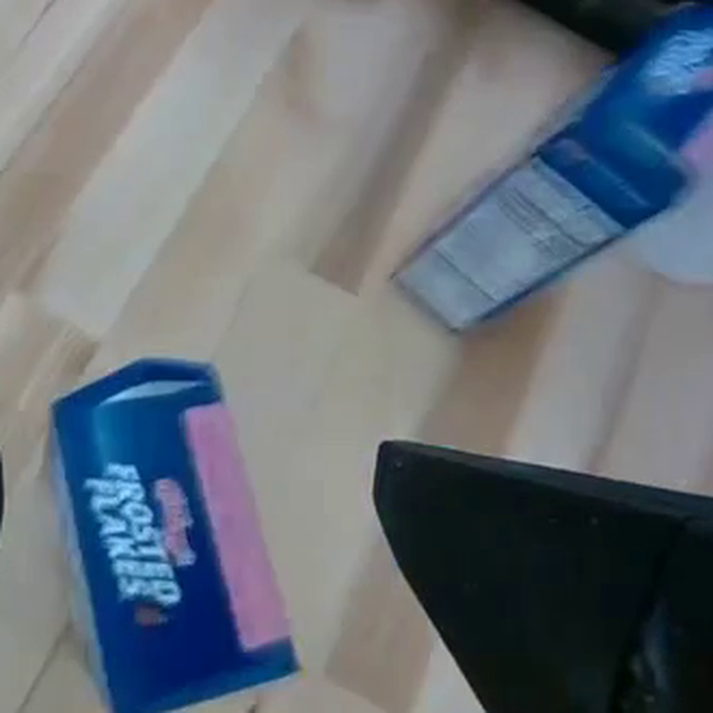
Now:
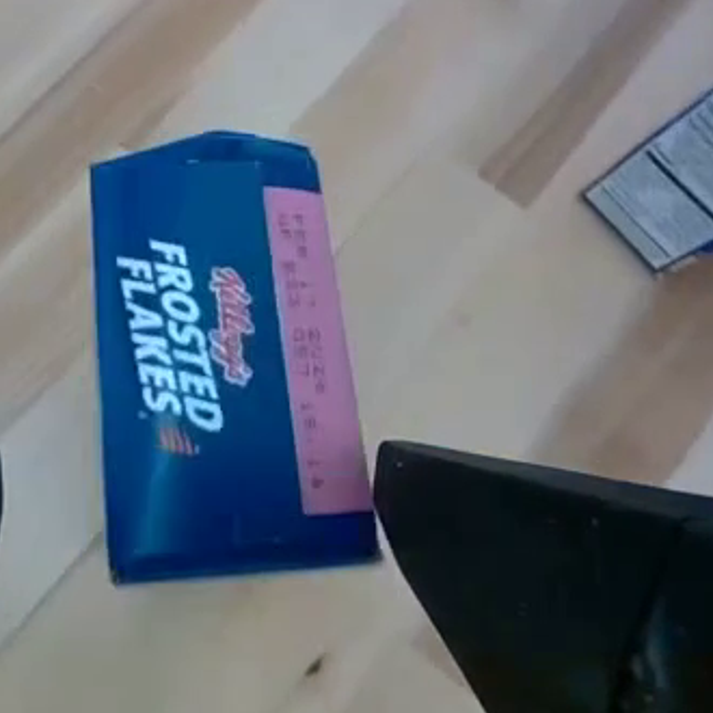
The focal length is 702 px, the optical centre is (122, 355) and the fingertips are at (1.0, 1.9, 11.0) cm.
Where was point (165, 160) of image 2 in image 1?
[107, 394]
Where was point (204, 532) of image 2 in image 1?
[176, 677]
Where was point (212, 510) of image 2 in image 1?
[180, 660]
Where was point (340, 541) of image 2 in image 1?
[268, 664]
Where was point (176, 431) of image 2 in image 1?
[148, 607]
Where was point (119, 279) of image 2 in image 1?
[91, 497]
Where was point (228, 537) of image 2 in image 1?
[192, 677]
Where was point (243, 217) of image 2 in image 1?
[172, 437]
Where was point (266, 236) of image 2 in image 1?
[191, 449]
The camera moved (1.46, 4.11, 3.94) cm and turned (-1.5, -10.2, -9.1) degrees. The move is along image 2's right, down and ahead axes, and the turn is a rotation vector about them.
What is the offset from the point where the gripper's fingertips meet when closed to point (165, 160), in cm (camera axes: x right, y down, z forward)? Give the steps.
Same point in image 1: (107, 394)
Lens distortion: small
Corrected for the turn = (107, 394) rotated by (1.5, 10.2, 9.1) degrees = (228, 383)
Disparity in y = 383 - 160 = 223 px
Pixels from centre = 383 - 355 = 28 px
Depth = (focal length · move down - pixels from centre · move ahead) / disparity = (702 · 4.11 - 28 · 3.94) / 223 = (2885.22 - 110.32) / 223 = 2774.9 / 223 = 12.4 cm
Right of the camera = (x - centre x) · depth / focal length = (165 - 122) · 12.4 / 702 = 0.8 cm
Down from the camera = (y - centre y) · depth / focal length = (160 - 355) · 12.4 / 702 = -3.4 cm
Offset = (right, down, depth) - fingertips = (0.8, -3.4, 12.4) - (1.0, 1.9, 11.0) = (-0.2, -5.3, 1.4) cm
If I closed now, would that point be between the fingertips? no
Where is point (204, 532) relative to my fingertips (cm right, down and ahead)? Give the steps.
Same point in image 1: (176, 677)
Lens distortion: small
Corrected for the turn = (176, 677) rotated by (1.5, 10.2, 9.1) degrees = (251, 677)
Disparity in y = 677 - 532 = 145 px
Pixels from centre = 677 - 355 = 322 px
Depth = (focal length · move down - pixels from centre · move ahead) / disparity = (702 · 4.11 - 322 · 3.94) / 145 = (2885.22 - 1268.68) / 145 = 1616.54 / 145 = 11.1 cm
Right of the camera = (x - centre x) · depth / focal length = (204 - 122) · 11.1 / 702 = 1.3 cm
Down from the camera = (y - centre y) · depth / focal length = (532 - 355) · 11.1 / 702 = 2.8 cm
Offset = (right, down, depth) - fingertips = (1.3, 2.8, 11.1) - (1.0, 1.9, 11.0) = (0.3, 0.9, 0.1) cm
If I closed now, would that point be between the fingertips? yes
